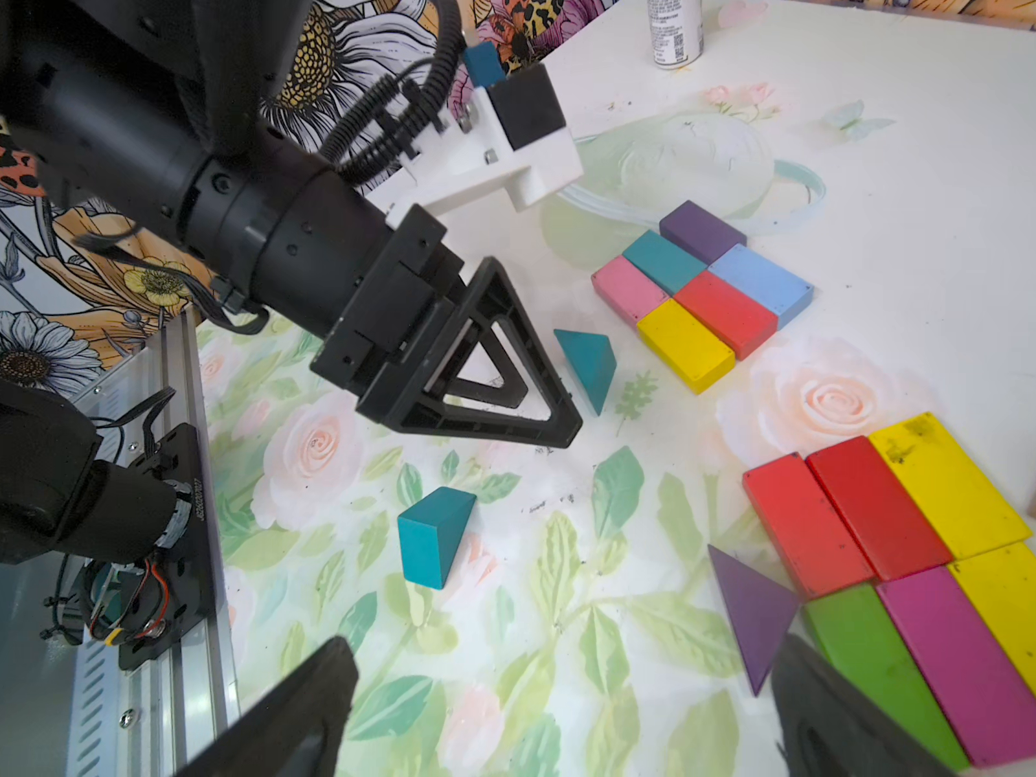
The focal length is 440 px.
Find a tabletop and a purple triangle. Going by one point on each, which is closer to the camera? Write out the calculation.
Tabletop: pixel (959, 202), depth ≈ 27.5 cm
Purple triangle: pixel (748, 613), depth ≈ 18.2 cm
Depths: 18.2 < 27.5
Answer: purple triangle
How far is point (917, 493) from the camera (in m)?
0.195
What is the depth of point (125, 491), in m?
0.316
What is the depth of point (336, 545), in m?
0.303
